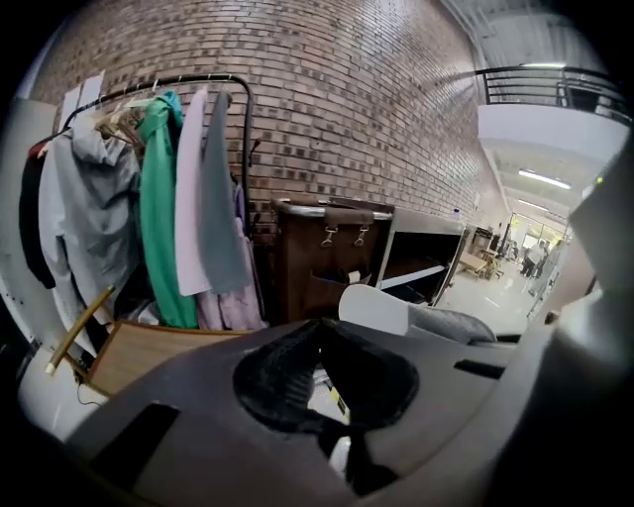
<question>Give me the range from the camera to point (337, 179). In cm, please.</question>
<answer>86.4 centimeters</answer>
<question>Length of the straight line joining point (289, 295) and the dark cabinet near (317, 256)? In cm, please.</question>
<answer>16.7 centimeters</answer>
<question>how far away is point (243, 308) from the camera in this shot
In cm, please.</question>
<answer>51.4 centimeters</answer>
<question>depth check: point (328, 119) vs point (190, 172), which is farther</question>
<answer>point (328, 119)</answer>
